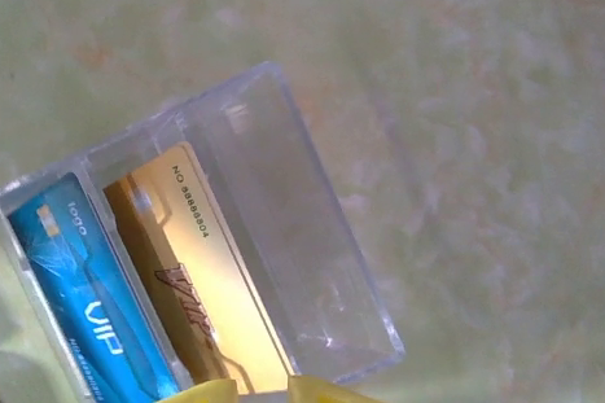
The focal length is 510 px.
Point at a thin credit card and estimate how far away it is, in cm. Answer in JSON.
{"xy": [82, 277], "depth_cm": 17.9}
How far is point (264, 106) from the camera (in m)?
0.219
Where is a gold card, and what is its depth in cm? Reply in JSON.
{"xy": [176, 236], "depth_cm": 16.9}
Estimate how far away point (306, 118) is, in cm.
22.2
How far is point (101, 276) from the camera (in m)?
0.173
